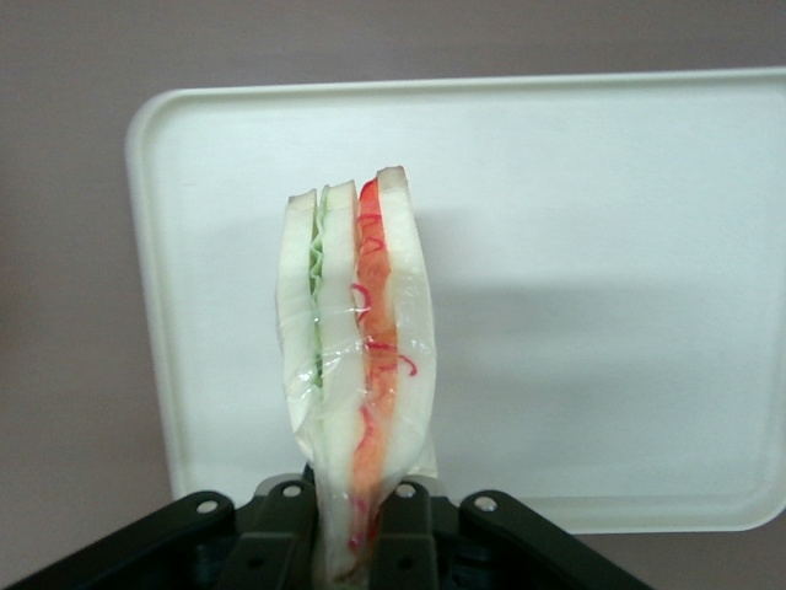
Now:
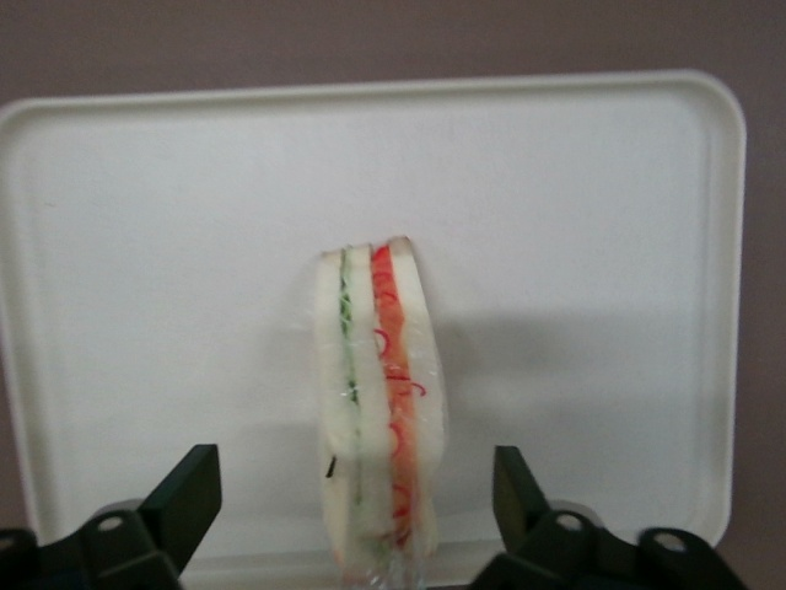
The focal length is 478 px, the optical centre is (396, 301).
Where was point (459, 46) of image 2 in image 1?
[574, 42]
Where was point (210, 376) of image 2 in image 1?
hidden
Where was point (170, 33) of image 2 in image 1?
[305, 28]
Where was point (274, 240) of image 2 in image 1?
hidden
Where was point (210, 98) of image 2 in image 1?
[340, 90]
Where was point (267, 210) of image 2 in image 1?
hidden
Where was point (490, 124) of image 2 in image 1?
[597, 119]
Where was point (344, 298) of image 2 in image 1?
moved
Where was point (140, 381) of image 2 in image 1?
[266, 344]
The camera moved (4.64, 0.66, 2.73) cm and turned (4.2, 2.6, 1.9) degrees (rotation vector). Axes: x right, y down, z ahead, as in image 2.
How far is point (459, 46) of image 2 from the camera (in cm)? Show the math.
Match in image 1: (574, 42)
Lens distortion: small
With the camera's turn undone = (574, 42) rotated by (-4.2, -2.6, -1.9) degrees = (536, 84)
Parallax in x = 536 − 459 = 77 px
Pixels from centre = 536 − 396 = 140 px
Depth = (focal length × move right − pixels from centre × move ahead) / parallax = (478 × 4.64 − 140 × 2.73) / 77 = (2217.92 − 382.2) / 77 = 1835.72 / 77 = 23.8 cm
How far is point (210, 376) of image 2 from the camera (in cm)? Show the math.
Match in image 1: hidden, so can't triangulate
Depth by eye ≈ 25.2 cm
